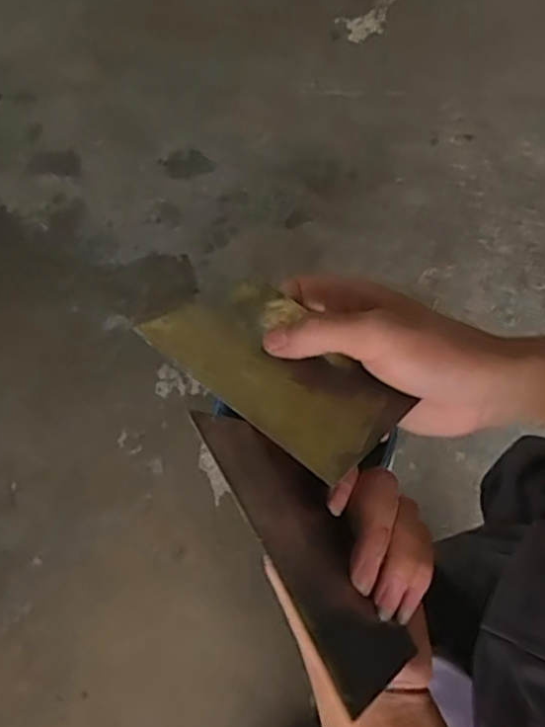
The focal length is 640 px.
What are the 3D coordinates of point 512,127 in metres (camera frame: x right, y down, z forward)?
(0.568, -0.556, 1.499)

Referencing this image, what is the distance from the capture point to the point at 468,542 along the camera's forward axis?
0.451 m

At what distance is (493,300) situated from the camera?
1418 mm

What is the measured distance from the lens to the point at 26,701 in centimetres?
118.0

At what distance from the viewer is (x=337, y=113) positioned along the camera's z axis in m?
1.596

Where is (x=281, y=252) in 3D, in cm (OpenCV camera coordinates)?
(2.2, -25.7, 147.8)

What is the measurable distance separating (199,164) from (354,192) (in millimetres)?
393

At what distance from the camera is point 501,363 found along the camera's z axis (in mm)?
296

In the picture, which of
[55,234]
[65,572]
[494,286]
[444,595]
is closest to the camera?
[444,595]

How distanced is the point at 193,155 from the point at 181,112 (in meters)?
0.138

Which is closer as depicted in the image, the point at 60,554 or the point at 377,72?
the point at 60,554

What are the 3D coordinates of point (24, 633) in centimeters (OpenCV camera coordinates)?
(-47.5, 51.7, 122.6)

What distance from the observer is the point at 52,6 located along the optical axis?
6.139ft

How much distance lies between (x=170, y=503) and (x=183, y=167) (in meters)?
0.830

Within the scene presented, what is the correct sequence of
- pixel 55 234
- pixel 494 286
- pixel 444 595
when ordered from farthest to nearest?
pixel 55 234 > pixel 494 286 > pixel 444 595

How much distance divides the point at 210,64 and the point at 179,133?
0.186 metres

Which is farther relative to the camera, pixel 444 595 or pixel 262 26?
pixel 262 26

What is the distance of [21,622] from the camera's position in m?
1.233

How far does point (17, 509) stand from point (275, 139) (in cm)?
102.2

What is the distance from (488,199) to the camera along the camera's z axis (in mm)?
1491

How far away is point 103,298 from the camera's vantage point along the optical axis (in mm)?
1529

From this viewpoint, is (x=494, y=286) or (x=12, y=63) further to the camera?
(x=12, y=63)

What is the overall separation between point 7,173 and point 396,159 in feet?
3.171
